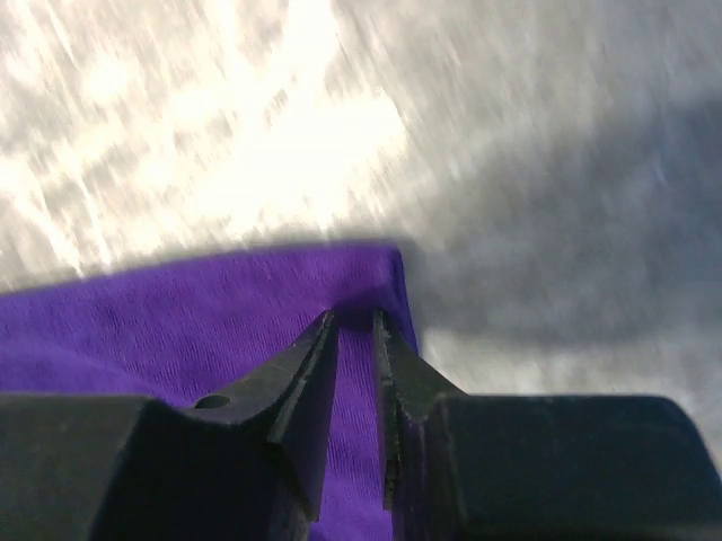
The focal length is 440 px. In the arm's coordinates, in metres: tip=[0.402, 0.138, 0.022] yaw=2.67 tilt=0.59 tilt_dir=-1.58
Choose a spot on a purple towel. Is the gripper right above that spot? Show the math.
Purple towel: at (172, 331)
Spot straight below the gripper: (359, 316)
Offset right in the picture ≈ -0.078 m
Offset up in the picture ≈ -0.016 m
Picture right, in the arm's axes = (cos(yaw), sin(yaw)) = (cos(2.67), sin(2.67)) = (-0.891, 0.454)
Picture up, in the arm's axes = (-sin(yaw), cos(yaw)) = (-0.454, -0.891)
Move = offset right * picture right + offset up * picture up = -0.078 * (-0.891, 0.454) + (-0.016) * (-0.454, -0.891) = (0.077, -0.021) m
Goal = tip + move = (0.402, 0.138) + (0.077, -0.021) = (0.479, 0.117) m
Distance to move = sqrt(0.077^2 + (-0.021)^2) = 0.080 m
Lined up (within 0.02 m)? 0.080 >= 0.02, so no
